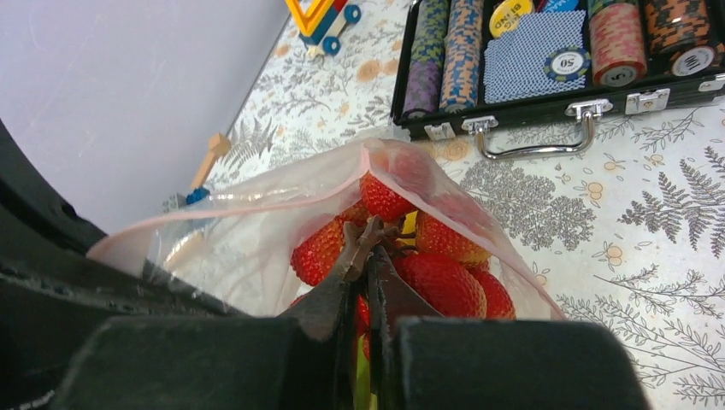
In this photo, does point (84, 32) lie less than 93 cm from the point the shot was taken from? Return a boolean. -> true
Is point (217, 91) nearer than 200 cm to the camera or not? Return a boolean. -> true
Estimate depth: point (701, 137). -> approx. 30.0 cm
